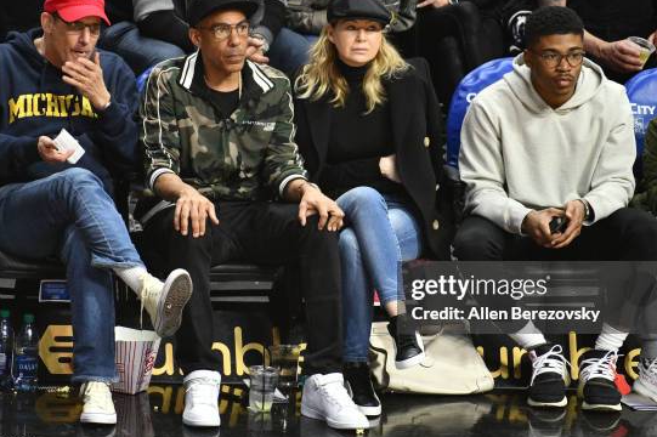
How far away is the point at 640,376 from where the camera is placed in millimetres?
11055

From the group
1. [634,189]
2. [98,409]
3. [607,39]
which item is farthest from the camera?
[607,39]

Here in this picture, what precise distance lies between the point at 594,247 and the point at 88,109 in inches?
83.7

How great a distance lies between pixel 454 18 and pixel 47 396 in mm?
3678

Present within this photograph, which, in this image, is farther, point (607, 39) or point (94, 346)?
point (607, 39)

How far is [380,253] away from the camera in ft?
34.3

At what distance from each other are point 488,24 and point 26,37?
133 inches

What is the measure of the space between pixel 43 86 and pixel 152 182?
763mm

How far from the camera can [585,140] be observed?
37.7ft

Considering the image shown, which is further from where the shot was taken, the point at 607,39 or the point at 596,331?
the point at 607,39

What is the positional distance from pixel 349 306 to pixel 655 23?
14.4 feet

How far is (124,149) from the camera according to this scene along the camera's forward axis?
10.8m

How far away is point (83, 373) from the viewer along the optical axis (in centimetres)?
991

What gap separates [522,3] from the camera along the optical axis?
46.3 feet

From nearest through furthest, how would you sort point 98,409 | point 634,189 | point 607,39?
point 98,409
point 634,189
point 607,39

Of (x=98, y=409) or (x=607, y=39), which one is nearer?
(x=98, y=409)

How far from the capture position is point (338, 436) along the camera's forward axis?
31.7 ft

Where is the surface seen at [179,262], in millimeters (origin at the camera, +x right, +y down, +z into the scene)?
(-551, 163, 10133)

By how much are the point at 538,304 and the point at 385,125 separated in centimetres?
97

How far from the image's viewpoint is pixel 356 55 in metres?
11.2

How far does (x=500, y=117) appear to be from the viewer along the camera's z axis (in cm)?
1148

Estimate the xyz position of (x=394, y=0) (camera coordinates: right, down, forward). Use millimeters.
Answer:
(318, -1058, 13327)

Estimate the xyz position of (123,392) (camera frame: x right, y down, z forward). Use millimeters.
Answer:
(-800, 679, 10712)
